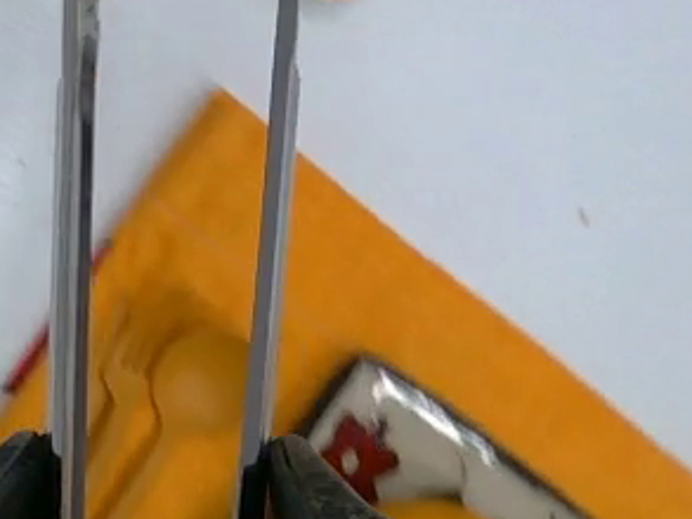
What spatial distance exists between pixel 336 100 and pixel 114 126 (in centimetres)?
8.9

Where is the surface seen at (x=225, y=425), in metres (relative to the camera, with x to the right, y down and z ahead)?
(-0.045, 0.062, 0.341)

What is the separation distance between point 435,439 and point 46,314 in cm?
16.2

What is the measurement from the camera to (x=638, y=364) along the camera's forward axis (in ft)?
1.450

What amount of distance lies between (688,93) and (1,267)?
313mm

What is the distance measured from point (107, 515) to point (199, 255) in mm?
101

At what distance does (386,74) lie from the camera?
380 millimetres

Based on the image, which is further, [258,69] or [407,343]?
[407,343]

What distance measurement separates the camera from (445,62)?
393mm

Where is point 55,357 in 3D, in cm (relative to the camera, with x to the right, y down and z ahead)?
(-10.2, 3.4, 31.5)

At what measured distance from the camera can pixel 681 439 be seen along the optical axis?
0.454m

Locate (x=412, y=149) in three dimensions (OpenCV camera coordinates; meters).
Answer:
(0.025, -0.043, 0.386)

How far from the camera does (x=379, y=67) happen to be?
37.9 cm

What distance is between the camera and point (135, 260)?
0.326 meters

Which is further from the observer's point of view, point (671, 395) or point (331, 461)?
point (671, 395)

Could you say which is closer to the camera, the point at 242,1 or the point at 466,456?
the point at 242,1

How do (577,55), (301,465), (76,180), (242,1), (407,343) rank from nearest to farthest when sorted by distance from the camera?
(301,465) → (76,180) → (242,1) → (407,343) → (577,55)

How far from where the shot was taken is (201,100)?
0.346 m

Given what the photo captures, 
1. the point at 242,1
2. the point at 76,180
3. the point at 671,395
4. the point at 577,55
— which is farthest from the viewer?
the point at 671,395

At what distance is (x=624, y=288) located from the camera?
0.437 metres

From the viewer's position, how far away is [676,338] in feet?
1.482

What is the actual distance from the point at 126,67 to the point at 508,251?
178 millimetres

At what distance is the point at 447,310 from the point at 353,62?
0.106 meters
